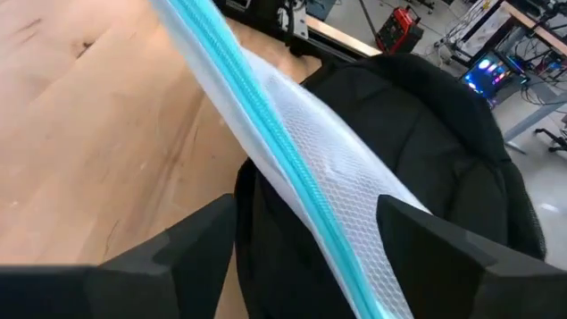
> Work out how far the spot at pixel column 215, row 218 is from the camera's viewpoint.
[a] 8.1 centimetres [b] 14.3 centimetres
[a] 8.1 centimetres
> Now find how far the spot at pixel column 390, row 37 is from the spot at pixel column 399, row 59.
[a] 135.3 centimetres [b] 274.1 centimetres [c] 66.8 centimetres [d] 555.4 centimetres
[b] 274.1 centimetres
> Which is the more distant of the spot at pixel column 202, row 238 and the spot at pixel column 399, row 59?
[a] the spot at pixel column 399, row 59 [b] the spot at pixel column 202, row 238
[a] the spot at pixel column 399, row 59
